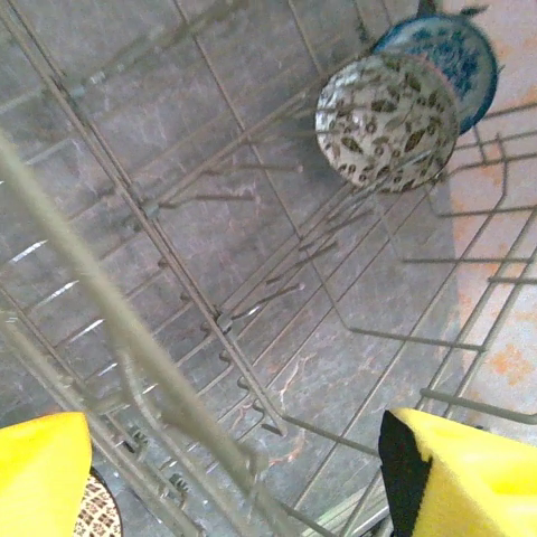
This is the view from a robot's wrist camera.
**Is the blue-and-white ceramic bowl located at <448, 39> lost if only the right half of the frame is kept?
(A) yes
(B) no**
(B)

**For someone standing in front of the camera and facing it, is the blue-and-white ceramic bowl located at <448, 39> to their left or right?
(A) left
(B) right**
(A)

